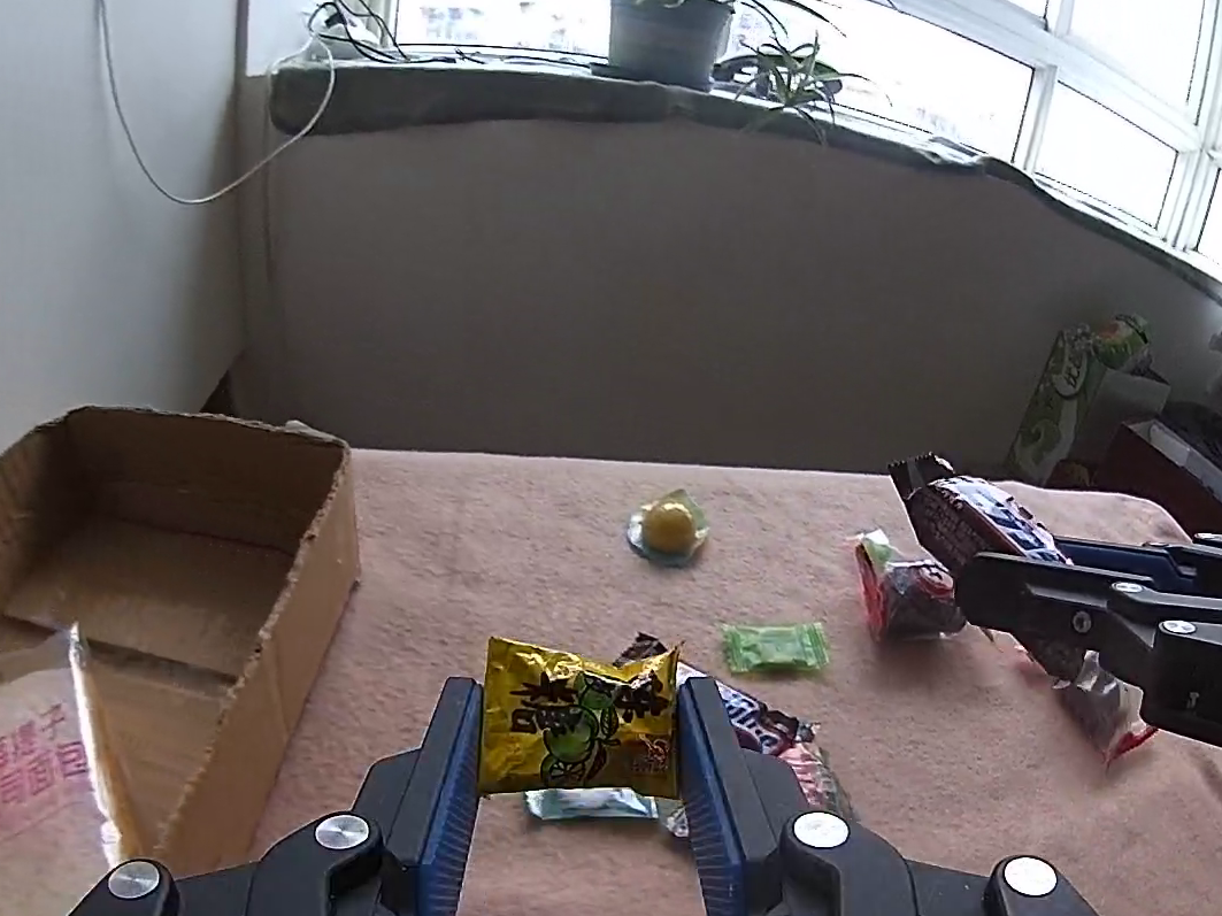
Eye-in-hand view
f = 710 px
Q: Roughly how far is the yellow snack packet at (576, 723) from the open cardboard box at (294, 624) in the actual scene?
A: Approximately 13.5 centimetres
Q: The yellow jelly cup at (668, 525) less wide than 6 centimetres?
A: Yes
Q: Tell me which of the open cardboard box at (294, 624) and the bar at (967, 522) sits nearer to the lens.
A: The bar
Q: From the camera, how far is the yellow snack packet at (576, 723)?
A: Approximately 11.5 centimetres
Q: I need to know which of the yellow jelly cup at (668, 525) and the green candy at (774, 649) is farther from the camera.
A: The yellow jelly cup
